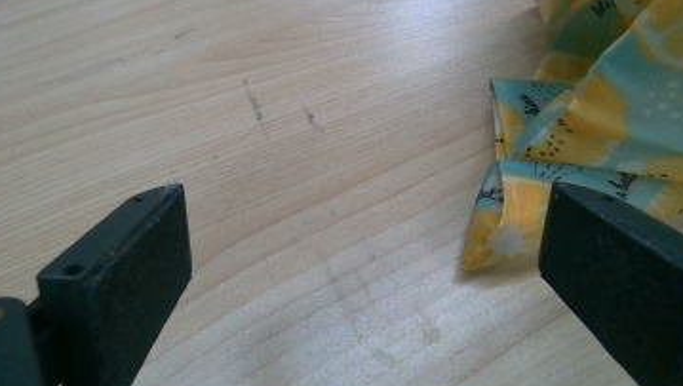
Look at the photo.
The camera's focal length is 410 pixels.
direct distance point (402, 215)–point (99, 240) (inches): 4.3
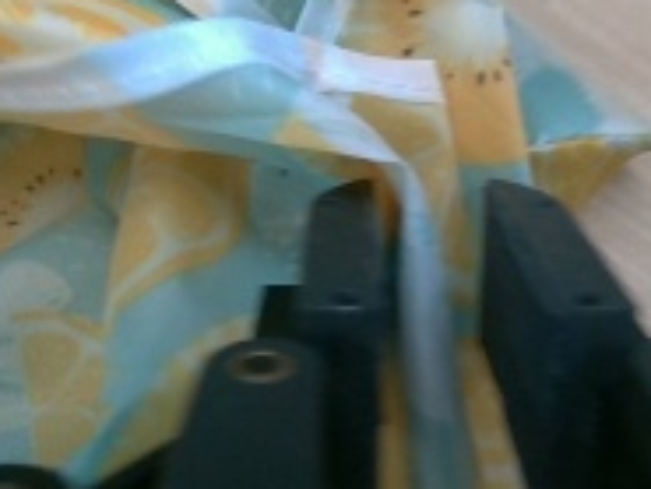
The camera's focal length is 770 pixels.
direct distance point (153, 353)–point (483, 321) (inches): 1.7
